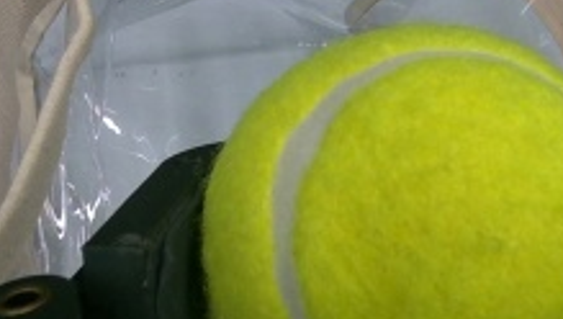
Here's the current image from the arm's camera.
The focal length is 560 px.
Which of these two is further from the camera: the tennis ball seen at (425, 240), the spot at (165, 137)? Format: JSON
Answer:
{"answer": "spot at (165, 137)"}
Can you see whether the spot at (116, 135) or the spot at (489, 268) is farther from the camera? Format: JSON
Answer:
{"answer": "spot at (116, 135)"}
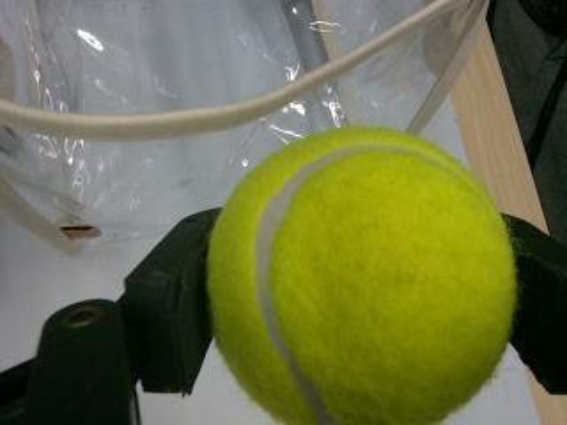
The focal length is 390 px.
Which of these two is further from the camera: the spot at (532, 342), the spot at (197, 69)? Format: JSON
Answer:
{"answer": "spot at (197, 69)"}
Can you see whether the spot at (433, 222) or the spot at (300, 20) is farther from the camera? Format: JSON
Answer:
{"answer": "spot at (300, 20)"}
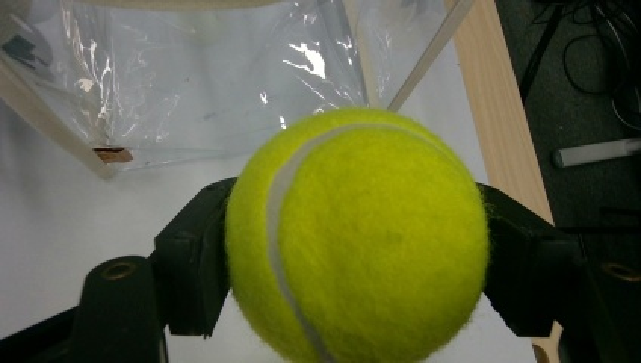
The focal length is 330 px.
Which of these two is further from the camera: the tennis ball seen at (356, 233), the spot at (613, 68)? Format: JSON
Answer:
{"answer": "spot at (613, 68)"}
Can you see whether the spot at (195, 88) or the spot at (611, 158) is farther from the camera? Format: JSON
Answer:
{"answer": "spot at (611, 158)"}
